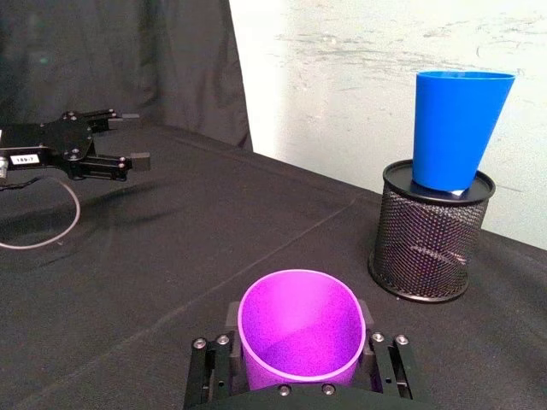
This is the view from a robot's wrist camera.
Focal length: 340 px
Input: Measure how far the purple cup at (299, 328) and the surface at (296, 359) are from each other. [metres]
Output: 0.018 metres
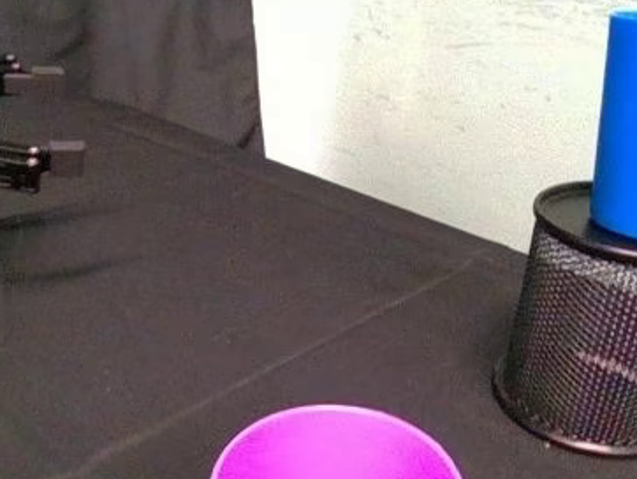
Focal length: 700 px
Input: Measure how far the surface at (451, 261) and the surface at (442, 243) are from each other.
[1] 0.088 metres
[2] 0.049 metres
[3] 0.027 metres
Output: 3
